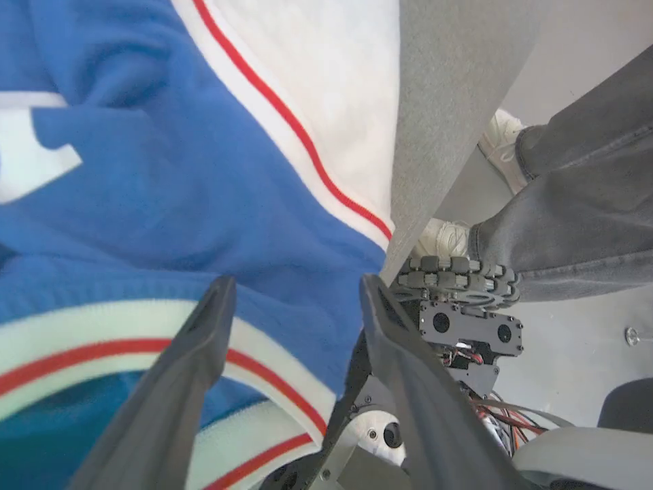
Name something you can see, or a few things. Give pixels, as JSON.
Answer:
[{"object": "striped collar", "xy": [47, 354]}]

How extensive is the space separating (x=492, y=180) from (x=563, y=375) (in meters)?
0.553

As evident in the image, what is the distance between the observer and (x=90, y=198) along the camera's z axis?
0.110 m

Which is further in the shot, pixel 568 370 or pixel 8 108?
pixel 568 370

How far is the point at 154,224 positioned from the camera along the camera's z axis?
11.7 centimetres

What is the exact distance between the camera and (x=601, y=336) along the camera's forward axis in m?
0.998

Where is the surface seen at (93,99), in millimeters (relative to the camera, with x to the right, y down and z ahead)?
(-80, -50, 112)

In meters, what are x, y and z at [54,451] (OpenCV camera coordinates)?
(-0.083, 0.063, 0.093)

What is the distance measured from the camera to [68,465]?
94 mm

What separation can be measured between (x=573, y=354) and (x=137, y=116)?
1.149 m

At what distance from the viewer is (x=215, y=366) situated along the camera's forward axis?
83mm

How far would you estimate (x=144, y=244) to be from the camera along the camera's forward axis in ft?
0.379

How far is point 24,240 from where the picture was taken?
98 millimetres

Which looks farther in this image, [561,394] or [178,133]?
[561,394]

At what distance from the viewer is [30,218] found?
10.0cm

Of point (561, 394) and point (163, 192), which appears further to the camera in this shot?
point (561, 394)

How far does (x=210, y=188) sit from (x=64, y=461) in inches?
3.97
